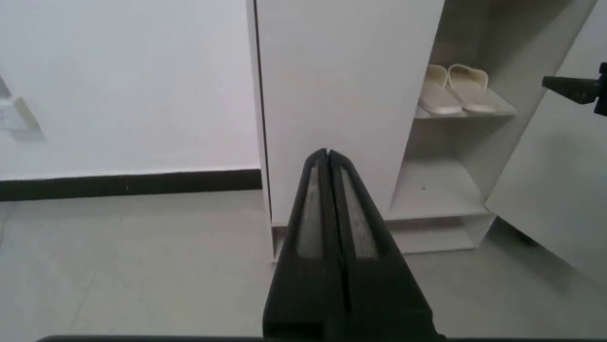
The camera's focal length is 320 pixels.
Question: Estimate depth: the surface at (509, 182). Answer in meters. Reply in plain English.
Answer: The range from the camera to the surface at (509, 182) is 0.640 m.

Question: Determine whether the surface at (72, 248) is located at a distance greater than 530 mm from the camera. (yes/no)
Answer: yes

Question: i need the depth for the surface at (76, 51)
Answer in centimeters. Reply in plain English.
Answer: The surface at (76, 51) is at a depth of 66.9 cm.

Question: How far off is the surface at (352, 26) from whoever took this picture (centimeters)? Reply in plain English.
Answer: The distance between the lens and the surface at (352, 26) is 43.0 cm.

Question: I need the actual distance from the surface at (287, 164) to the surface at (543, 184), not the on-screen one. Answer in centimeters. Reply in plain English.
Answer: The surface at (543, 184) lies at a distance from the surface at (287, 164) of about 48.2 cm.

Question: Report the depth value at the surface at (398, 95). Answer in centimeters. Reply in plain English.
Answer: The range from the camera to the surface at (398, 95) is 50.3 cm.

